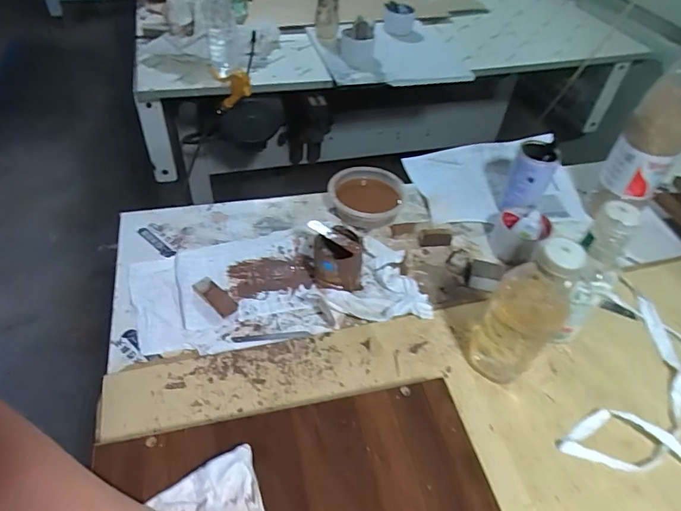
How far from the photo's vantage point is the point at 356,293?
2.092ft

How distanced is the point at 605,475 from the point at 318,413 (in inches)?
12.36

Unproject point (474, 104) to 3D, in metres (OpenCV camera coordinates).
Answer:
(0.492, -0.554, 1.710)

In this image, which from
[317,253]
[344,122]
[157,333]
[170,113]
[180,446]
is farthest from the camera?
[344,122]

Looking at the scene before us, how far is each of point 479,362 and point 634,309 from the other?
25.9 centimetres

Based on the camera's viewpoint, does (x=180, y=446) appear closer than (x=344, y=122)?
Yes

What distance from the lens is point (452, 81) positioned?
3.622 feet

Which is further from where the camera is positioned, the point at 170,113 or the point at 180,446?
the point at 170,113

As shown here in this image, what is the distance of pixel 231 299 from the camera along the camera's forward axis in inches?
24.50

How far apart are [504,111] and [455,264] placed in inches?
48.81

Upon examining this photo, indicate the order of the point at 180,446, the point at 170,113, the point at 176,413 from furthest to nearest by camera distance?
the point at 170,113 > the point at 176,413 > the point at 180,446

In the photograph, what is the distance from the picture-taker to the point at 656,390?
568 millimetres

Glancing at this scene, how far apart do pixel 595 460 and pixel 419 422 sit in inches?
8.07

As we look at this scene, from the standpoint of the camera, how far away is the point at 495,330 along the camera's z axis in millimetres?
492

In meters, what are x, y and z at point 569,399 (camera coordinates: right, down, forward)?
(0.271, 0.170, 0.550)

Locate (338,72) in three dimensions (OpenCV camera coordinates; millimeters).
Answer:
(-5, -411, 1045)

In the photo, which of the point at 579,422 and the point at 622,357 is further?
the point at 622,357

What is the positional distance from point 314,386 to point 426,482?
0.164m

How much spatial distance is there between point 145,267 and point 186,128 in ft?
2.835

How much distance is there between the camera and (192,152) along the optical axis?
1532 mm

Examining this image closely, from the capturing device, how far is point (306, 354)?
56.6 cm

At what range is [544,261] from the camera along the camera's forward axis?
43.1 cm

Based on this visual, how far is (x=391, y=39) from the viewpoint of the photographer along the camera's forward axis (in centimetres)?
127.7
